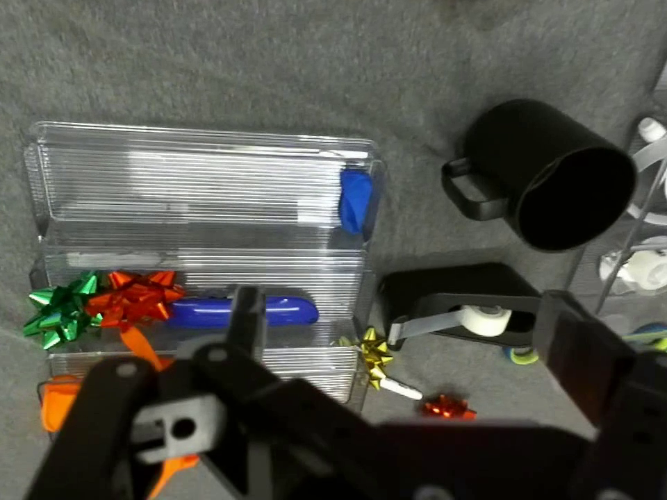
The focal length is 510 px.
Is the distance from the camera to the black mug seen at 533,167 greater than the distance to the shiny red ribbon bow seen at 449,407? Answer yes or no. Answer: No
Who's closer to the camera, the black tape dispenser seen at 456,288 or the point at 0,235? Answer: The point at 0,235 is the nearer one.
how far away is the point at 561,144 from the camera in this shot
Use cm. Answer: 34 centimetres or so.
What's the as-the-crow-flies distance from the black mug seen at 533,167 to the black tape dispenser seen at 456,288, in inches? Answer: About 6 inches apart.
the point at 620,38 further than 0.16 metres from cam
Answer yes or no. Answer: Yes
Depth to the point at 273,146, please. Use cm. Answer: I'd say 39 centimetres.
